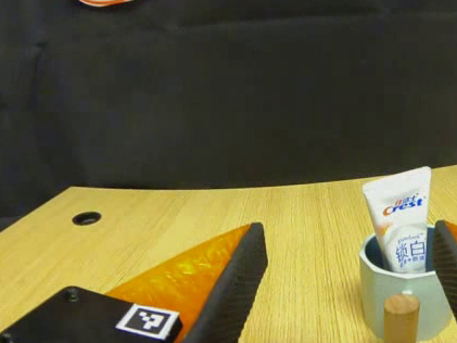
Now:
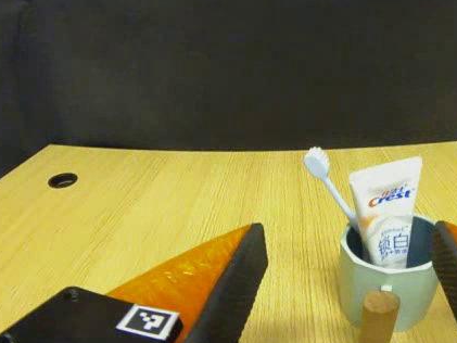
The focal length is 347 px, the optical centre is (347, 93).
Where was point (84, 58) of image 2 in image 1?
[101, 101]
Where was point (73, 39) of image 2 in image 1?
[90, 83]
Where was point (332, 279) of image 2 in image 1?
[356, 296]
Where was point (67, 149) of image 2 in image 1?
[90, 190]
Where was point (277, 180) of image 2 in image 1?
[297, 212]
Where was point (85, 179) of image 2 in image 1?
[108, 217]
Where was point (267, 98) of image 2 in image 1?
[283, 132]
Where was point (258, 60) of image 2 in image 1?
[271, 96]
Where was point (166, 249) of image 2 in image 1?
hidden
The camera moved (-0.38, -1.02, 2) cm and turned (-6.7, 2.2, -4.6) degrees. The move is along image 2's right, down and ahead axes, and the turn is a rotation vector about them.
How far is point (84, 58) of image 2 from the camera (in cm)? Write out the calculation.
Same point in image 1: (101, 101)
Lens distortion: too large to triangulate
Depth by eye ≈ 48.9 cm
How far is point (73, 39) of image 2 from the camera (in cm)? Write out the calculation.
Same point in image 1: (90, 83)
Lens distortion: too large to triangulate
Depth by eye ≈ 47.4 cm
